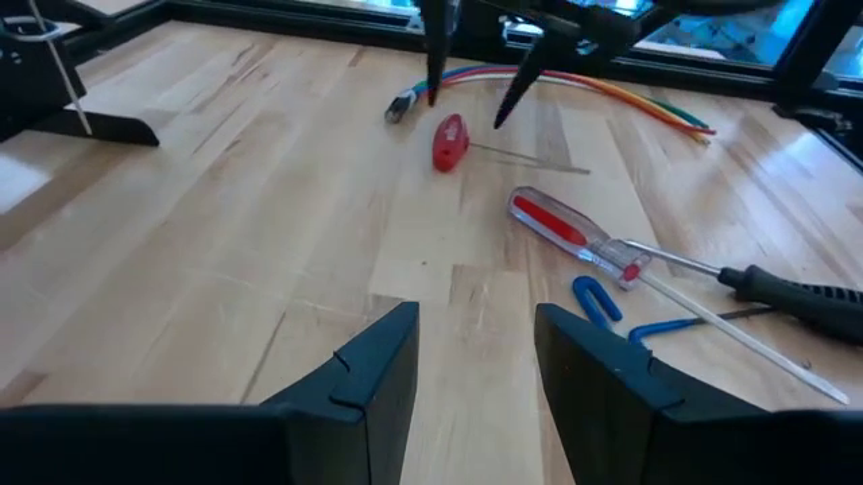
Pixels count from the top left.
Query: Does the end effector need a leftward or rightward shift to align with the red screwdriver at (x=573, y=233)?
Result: Right.
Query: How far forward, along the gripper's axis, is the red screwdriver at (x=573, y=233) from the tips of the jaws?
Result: ~165 mm.
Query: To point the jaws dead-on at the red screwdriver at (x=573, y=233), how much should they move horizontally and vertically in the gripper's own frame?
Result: 77 mm right; 29 mm down.
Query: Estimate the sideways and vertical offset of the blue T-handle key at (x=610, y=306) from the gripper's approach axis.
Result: 90 mm right; 61 mm down.
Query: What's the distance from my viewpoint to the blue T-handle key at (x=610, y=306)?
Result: ~249 mm.
